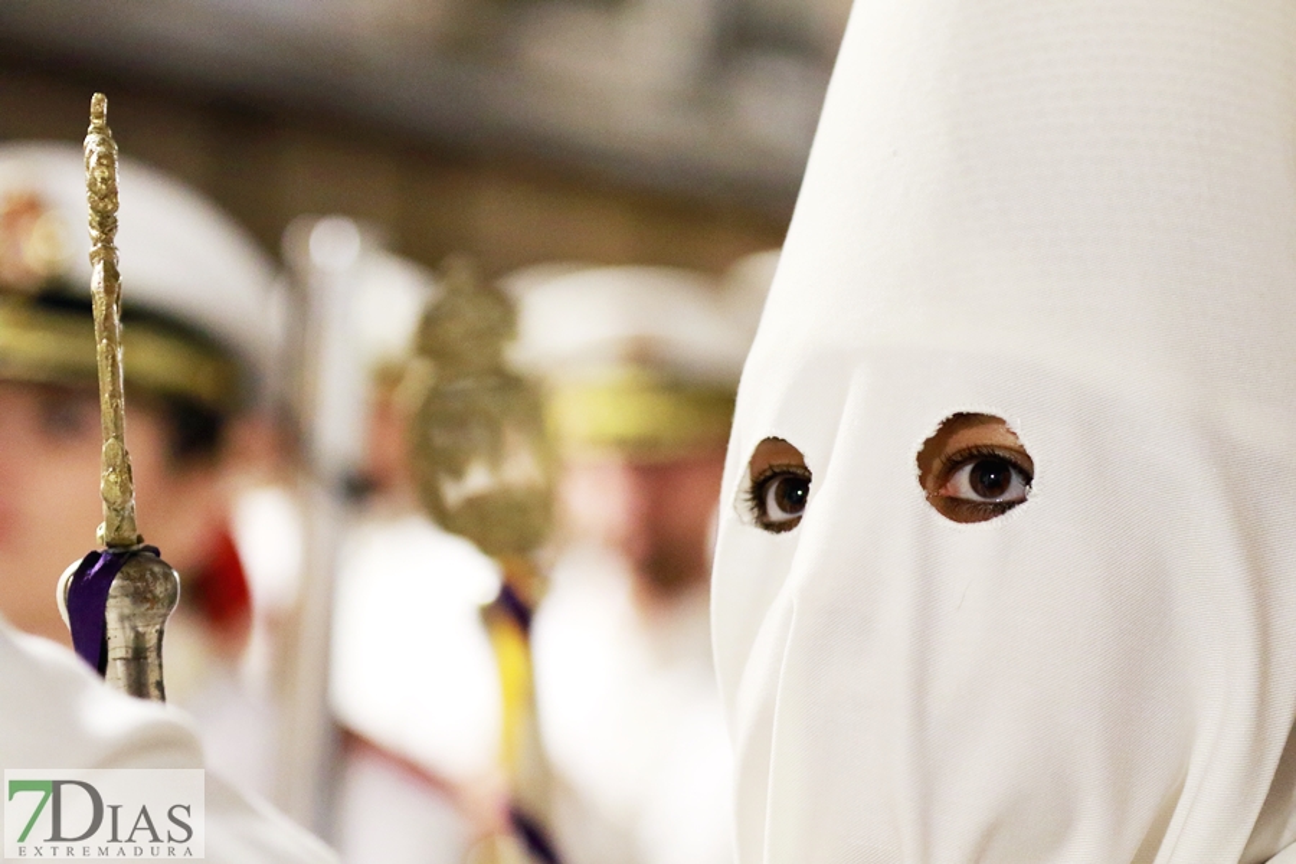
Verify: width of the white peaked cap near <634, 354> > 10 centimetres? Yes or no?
Yes.

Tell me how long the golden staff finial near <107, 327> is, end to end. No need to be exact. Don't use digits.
Eighteen centimetres.

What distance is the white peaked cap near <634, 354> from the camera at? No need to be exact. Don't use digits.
Two hundred forty-six centimetres.

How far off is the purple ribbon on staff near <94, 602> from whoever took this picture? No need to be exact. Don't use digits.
Ninety-three centimetres.

